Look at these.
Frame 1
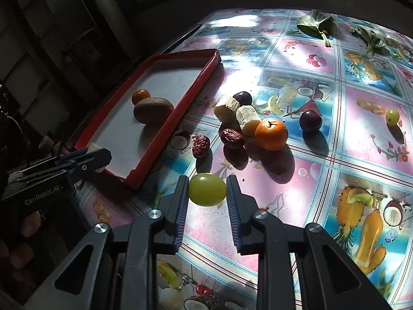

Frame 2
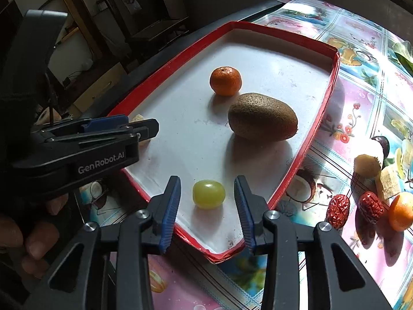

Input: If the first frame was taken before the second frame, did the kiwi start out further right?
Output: no
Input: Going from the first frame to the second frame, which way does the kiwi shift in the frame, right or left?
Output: right
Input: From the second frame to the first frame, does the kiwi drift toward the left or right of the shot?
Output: left
